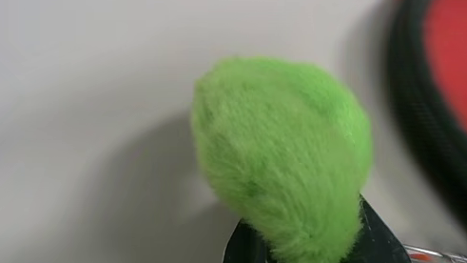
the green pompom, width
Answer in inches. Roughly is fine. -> approximately 2 inches
